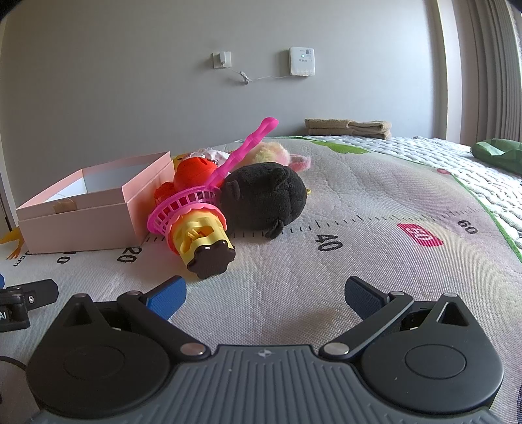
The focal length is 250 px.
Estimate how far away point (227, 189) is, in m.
0.23
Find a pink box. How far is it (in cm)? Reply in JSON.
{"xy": [100, 206], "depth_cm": 21.4}
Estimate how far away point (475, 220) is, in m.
0.24
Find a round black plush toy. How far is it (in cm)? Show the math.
Location: (261, 196)
Opposite edges: (221, 192), (304, 205)
Size in the image = sqrt((304 - 221)**2 + (205 - 192)**2) = 84 px
Actual size ~ 8.4 cm
Depth = focal length * actual size / size in the image = 250 * 8.4 / 84 = 25.0 cm
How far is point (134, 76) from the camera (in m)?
0.90
